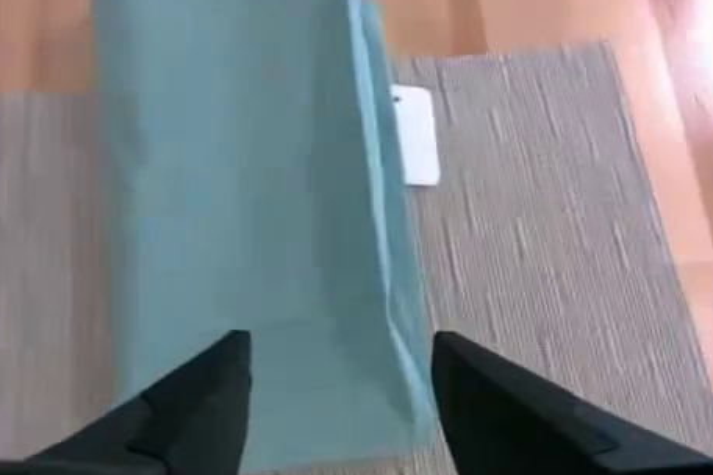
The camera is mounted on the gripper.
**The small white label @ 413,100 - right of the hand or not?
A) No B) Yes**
B

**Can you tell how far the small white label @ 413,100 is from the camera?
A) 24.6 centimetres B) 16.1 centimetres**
A

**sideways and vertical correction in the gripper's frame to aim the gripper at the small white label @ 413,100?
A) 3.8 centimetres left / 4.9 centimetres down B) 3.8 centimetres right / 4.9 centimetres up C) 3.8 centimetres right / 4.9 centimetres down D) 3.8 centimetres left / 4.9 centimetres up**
B

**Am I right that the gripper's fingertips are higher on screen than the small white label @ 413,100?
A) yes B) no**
B

